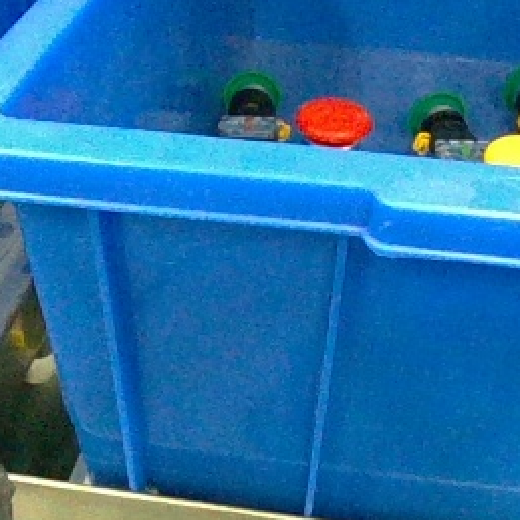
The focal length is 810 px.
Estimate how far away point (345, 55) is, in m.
0.616
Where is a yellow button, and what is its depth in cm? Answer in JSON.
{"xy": [516, 148], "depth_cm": 44.2}
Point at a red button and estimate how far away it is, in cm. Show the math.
Location: (333, 121)
Edges: (297, 122), (371, 122)
Size in pixels = 371 - 297 = 74 px
Physical size ≈ 4.5 cm
Depth = focal length × physical size / size in pixels = 810 × 4.5 / 74 = 49.3 cm
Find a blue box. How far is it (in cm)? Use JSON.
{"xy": [381, 337], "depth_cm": 22.6}
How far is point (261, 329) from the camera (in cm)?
23.3
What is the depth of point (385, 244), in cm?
18.6
